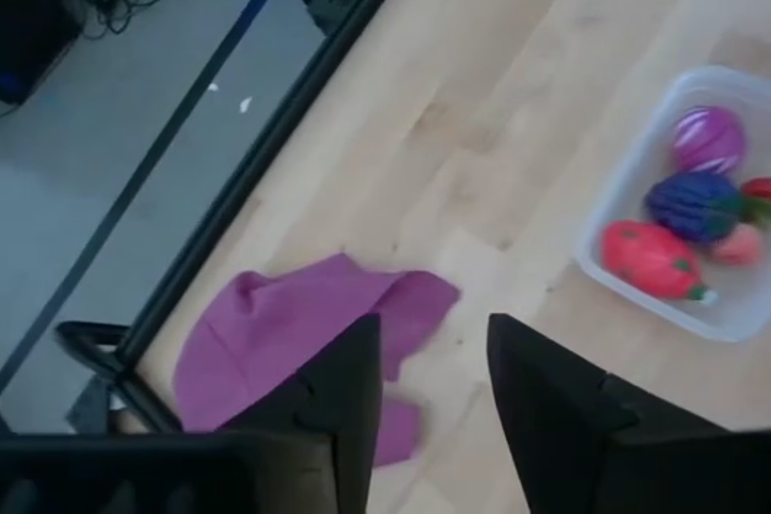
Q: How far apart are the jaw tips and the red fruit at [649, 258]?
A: about 26.8 cm
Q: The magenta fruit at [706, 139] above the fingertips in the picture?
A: yes
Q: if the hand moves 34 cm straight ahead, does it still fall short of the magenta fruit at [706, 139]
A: no
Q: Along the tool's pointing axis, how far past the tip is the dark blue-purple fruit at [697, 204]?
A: about 21.4 cm
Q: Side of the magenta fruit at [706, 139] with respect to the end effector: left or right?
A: right
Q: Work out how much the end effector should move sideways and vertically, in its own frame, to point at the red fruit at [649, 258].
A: 16.3 cm to the right and 5.5 cm down
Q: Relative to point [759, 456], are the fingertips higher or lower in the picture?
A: higher
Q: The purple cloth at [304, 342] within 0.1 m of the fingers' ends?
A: no
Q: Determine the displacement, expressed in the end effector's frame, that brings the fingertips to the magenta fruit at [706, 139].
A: 20.6 cm to the right, 2.2 cm up and 23.8 cm forward
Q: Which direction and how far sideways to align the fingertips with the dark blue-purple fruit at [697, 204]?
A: 19.4 cm to the right
